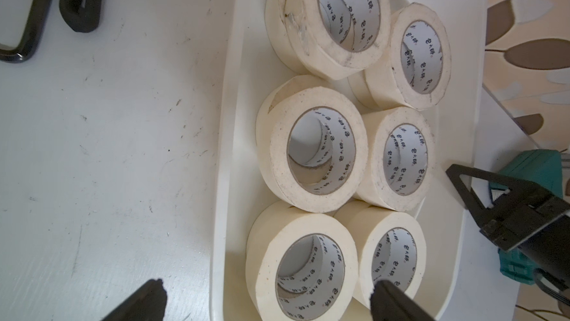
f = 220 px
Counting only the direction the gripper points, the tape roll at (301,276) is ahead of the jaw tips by 10.4cm.
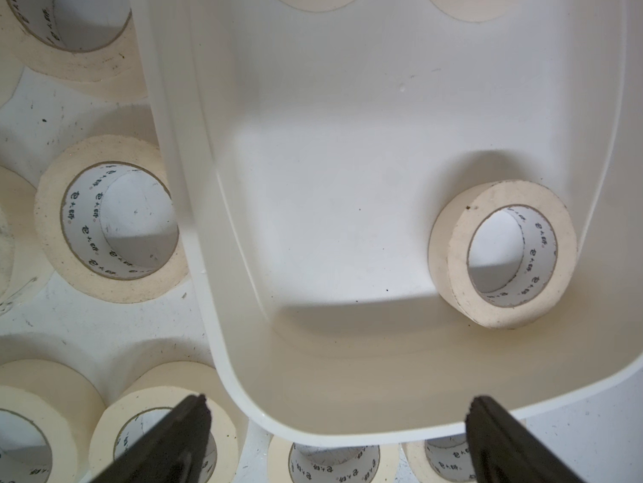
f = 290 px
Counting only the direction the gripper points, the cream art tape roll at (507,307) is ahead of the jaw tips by 13.1cm.
